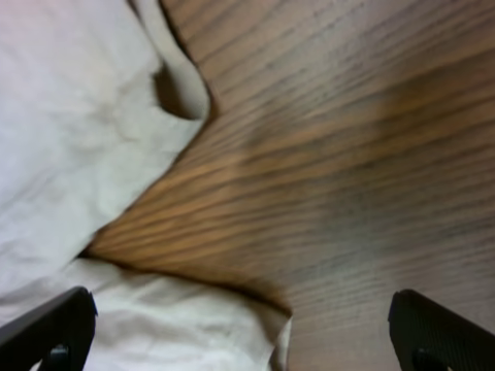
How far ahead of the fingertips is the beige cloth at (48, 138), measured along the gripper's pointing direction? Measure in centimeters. 13.2 centimeters.
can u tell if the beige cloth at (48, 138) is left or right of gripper Left.
